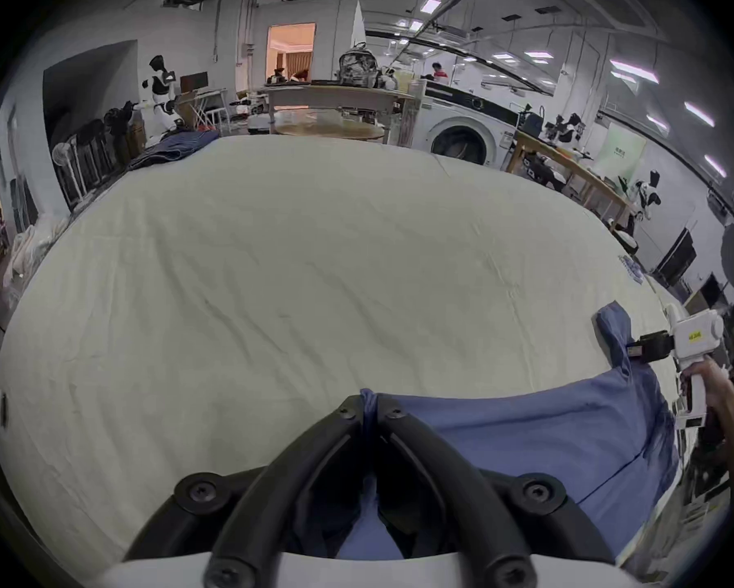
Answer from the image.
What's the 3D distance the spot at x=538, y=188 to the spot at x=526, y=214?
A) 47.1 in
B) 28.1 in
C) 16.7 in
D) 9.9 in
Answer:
C
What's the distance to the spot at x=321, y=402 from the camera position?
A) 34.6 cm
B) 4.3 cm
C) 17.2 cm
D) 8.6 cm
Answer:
C
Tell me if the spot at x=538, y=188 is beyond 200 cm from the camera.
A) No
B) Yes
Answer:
A
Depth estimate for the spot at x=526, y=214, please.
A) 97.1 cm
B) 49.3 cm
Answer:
B
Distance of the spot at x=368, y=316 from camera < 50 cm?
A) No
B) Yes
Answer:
B
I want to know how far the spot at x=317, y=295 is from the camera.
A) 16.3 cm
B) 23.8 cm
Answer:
B
